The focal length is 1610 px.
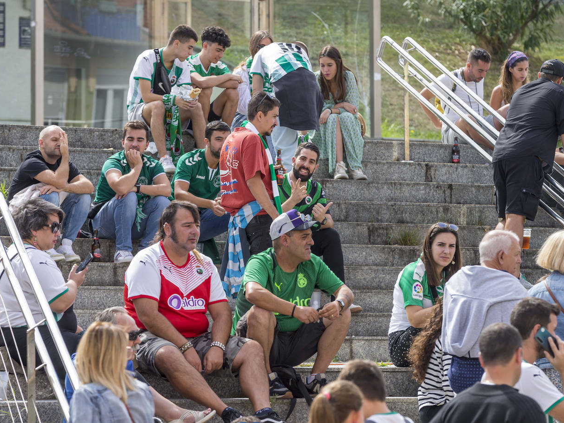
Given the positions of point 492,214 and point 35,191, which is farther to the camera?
point 492,214

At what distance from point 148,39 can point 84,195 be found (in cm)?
1172

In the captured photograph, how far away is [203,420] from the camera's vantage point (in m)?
8.55

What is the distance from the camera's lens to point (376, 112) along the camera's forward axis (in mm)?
23172

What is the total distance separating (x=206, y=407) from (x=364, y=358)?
231 cm

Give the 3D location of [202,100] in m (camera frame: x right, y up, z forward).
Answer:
(-0.81, 1.13, 16.44)

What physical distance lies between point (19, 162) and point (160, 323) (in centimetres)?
631

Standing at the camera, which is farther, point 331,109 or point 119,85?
point 119,85

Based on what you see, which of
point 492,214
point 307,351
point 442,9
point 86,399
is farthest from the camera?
point 442,9

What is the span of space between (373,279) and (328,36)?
12112 mm

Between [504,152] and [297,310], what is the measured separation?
372 cm

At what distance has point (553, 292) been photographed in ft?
28.0

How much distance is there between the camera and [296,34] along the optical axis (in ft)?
81.3

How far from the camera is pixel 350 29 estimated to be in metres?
24.4

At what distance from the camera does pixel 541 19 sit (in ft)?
113

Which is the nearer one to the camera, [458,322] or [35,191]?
[458,322]

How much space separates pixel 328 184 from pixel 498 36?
1972cm

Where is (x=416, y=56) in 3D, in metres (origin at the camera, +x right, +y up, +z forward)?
(3.13, 3.60, 37.38)

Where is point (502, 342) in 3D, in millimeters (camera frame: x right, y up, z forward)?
(862, -514, 6297)

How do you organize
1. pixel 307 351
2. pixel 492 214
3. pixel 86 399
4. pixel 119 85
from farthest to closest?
pixel 119 85 → pixel 492 214 → pixel 307 351 → pixel 86 399

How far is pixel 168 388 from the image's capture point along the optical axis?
9.69 metres

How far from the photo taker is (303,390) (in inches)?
374

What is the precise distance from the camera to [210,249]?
13.3 m
